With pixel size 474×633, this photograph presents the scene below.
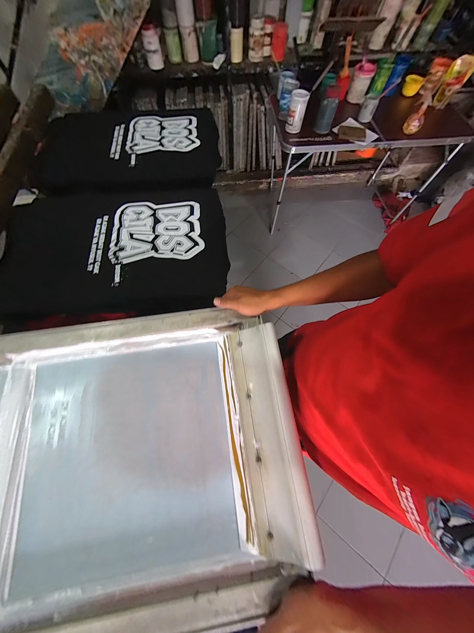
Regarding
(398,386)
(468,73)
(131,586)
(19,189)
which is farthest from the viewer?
(468,73)

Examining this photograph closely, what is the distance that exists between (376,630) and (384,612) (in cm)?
2.5

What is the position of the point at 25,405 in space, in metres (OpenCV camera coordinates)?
(-0.404, 0.171, 0.384)

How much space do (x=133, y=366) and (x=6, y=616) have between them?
36.5 cm

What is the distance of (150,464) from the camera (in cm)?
36.4

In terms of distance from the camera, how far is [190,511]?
33.9cm

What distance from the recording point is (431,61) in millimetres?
1535

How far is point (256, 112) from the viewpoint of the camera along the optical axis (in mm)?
1469

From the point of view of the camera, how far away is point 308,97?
1.056 meters

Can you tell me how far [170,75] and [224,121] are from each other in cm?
41.7

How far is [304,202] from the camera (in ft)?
5.945

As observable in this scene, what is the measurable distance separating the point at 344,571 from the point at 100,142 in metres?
2.082

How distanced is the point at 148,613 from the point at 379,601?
0.318 meters

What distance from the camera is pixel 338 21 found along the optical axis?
1142mm

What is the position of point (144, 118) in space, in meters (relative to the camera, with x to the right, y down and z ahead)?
(-0.372, -0.794, 0.806)

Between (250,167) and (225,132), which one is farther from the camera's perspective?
(250,167)

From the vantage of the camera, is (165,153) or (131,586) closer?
(131,586)

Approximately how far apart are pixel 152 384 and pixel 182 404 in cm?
7.5

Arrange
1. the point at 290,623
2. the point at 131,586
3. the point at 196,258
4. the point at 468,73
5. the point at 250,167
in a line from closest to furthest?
the point at 290,623
the point at 131,586
the point at 196,258
the point at 468,73
the point at 250,167

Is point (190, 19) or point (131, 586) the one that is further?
point (190, 19)

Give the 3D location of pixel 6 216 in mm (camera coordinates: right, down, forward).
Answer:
(-719, -313, 627)

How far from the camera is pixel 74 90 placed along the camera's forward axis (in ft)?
3.942

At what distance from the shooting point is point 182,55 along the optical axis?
1274 mm
